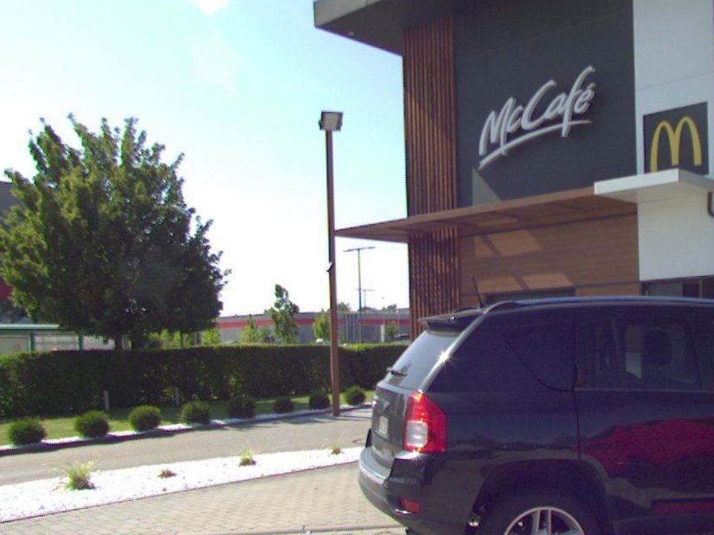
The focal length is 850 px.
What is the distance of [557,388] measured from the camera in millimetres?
4481

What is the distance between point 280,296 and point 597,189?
1859 inches

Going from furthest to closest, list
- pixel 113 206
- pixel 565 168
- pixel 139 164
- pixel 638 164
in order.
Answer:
pixel 139 164
pixel 113 206
pixel 565 168
pixel 638 164

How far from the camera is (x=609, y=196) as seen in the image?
15.6m

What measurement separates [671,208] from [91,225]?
12127 millimetres

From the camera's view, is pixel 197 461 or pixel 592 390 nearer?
pixel 592 390

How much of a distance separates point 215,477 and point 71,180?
11233mm

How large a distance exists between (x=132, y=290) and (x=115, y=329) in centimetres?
151

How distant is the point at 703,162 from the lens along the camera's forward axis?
15.3m

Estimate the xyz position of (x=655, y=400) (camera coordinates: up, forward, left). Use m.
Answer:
(-0.69, 4.41, -1.61)

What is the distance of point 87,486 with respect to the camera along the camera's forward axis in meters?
8.81

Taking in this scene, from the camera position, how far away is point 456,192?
774 inches

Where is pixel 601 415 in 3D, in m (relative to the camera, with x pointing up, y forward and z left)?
(-0.73, 4.21, -1.25)

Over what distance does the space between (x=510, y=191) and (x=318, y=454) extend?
9.47 meters

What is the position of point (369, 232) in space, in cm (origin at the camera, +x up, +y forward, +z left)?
(76, 1949, -33)

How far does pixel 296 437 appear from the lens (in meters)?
14.1

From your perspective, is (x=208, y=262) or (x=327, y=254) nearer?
(x=327, y=254)

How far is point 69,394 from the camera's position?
19578 millimetres

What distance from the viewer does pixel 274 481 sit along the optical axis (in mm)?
8711

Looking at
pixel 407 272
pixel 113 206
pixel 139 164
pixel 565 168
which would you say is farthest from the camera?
pixel 139 164

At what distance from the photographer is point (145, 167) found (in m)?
21.3

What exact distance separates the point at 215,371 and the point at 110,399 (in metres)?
2.88
